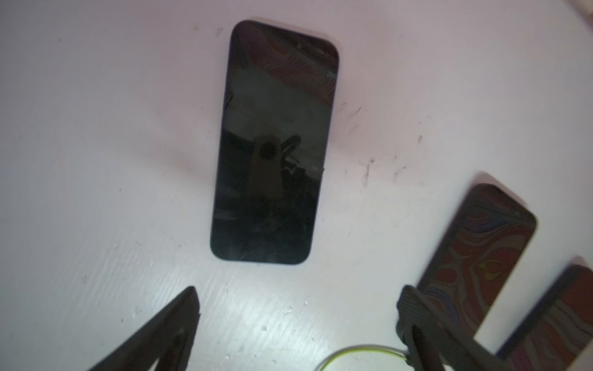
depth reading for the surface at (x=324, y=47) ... 135 mm
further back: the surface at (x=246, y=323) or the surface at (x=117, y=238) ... the surface at (x=246, y=323)
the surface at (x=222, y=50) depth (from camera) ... 135 mm
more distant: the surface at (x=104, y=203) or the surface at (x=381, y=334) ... the surface at (x=381, y=334)
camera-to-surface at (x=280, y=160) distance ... 141 mm
